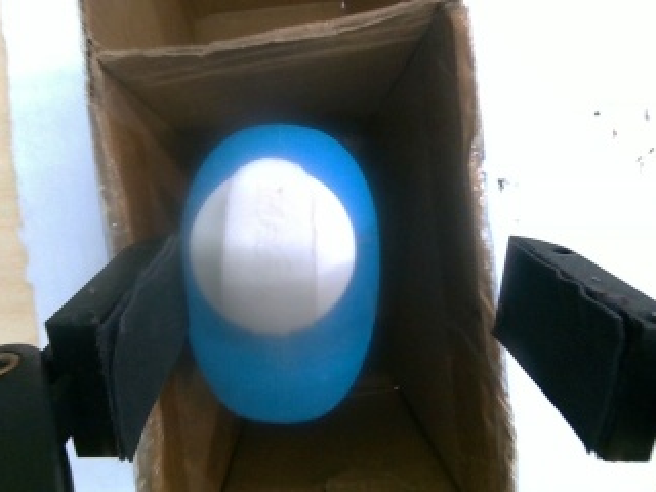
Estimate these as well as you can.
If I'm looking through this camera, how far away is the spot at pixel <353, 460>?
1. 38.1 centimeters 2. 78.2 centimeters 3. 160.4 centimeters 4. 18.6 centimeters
4. 18.6 centimeters
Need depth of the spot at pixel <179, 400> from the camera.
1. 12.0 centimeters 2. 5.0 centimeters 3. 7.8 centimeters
1. 12.0 centimeters
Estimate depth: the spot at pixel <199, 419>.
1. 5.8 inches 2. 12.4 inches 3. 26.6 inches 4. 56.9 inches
1. 5.8 inches
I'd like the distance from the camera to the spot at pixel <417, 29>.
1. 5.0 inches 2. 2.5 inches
1. 5.0 inches
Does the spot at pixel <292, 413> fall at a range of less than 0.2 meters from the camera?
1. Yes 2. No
1. Yes
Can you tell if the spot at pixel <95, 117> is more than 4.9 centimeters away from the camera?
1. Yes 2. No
1. Yes
